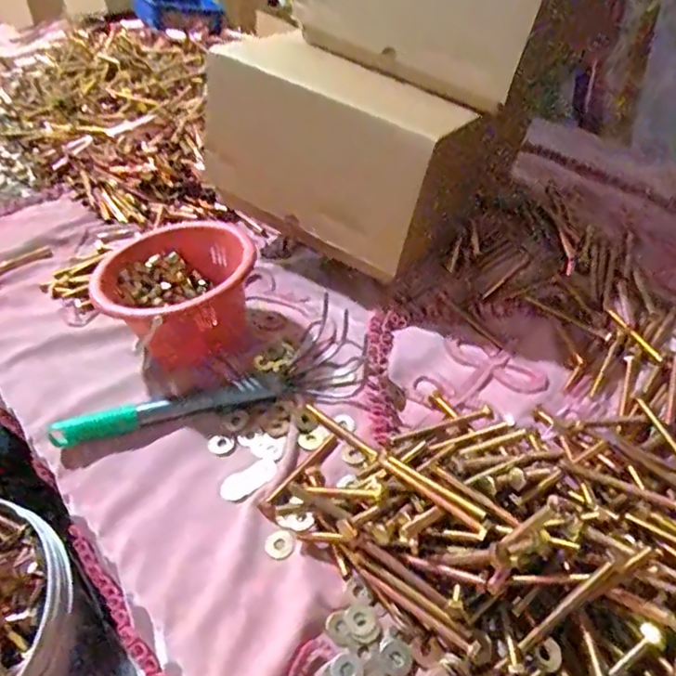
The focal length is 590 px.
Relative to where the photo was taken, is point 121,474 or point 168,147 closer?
point 121,474

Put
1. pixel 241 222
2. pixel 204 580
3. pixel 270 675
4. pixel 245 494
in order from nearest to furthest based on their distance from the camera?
pixel 270 675, pixel 204 580, pixel 245 494, pixel 241 222

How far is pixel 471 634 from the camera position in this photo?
0.450m

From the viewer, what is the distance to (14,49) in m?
1.448

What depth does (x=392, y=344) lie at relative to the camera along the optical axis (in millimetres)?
695

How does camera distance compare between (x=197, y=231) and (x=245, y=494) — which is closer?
(x=245, y=494)

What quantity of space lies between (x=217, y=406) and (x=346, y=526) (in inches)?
8.90

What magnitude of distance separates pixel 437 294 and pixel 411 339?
68mm

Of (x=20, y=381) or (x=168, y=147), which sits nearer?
(x=20, y=381)

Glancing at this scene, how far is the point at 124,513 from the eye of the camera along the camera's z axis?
0.551 m

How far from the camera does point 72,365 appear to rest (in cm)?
69.2

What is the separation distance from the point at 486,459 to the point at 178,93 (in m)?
0.969

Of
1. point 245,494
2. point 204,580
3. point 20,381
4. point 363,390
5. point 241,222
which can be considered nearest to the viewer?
point 204,580

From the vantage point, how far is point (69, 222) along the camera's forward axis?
34.57 inches

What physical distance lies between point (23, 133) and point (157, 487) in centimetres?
83.9

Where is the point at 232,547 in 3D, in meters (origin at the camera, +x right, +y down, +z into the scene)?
(-0.094, 0.187, 0.524)

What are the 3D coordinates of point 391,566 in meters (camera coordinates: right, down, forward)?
(0.043, 0.186, 0.478)

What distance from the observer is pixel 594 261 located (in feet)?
2.526

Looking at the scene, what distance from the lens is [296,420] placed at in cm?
61.9

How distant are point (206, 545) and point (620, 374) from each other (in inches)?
18.27

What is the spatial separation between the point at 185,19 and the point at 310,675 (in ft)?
4.703

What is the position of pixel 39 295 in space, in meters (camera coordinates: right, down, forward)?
(-0.409, -0.058, 0.804)

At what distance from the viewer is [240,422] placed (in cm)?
62.8
